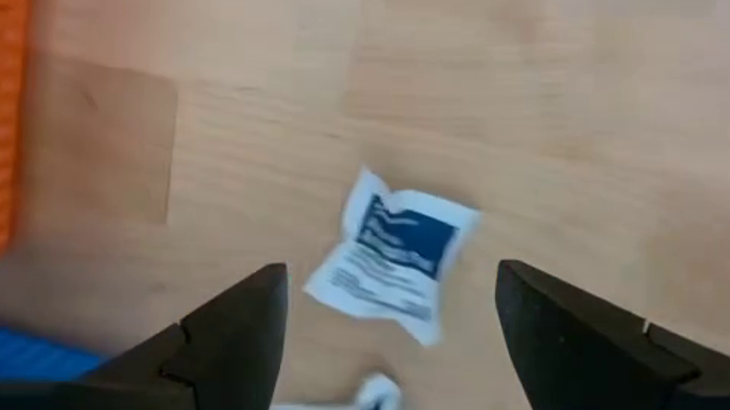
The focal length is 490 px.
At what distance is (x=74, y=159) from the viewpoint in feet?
0.51

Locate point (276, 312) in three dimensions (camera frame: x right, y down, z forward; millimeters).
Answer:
(-17, 20, 91)

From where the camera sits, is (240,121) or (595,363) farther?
(240,121)

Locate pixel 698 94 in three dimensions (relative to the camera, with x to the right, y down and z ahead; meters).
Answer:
(0.103, -0.034, 0.155)

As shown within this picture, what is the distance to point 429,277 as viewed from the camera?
0.16 meters

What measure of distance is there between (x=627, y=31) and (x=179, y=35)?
0.14 meters

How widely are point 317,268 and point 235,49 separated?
0.245 feet

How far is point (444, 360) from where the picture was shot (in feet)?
0.56

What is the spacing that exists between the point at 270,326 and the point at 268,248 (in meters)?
0.08

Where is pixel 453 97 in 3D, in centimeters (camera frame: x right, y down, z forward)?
(2.7, -3.3, 15.2)

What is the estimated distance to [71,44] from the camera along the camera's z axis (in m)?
0.15

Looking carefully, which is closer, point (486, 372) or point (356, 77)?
point (356, 77)

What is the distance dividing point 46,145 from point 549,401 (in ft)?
0.53

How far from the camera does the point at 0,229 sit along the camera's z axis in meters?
0.15

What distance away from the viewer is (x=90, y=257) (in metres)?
0.16

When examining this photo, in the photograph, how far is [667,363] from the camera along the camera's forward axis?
63 millimetres

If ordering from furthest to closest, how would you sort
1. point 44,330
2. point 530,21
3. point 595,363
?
point 44,330, point 530,21, point 595,363

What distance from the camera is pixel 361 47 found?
0.15m

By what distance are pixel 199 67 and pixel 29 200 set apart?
2.90 inches

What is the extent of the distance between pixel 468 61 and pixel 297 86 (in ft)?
0.17

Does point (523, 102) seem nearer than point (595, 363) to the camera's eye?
No

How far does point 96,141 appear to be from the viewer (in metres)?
0.15

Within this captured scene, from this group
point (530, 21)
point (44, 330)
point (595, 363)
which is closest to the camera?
point (595, 363)
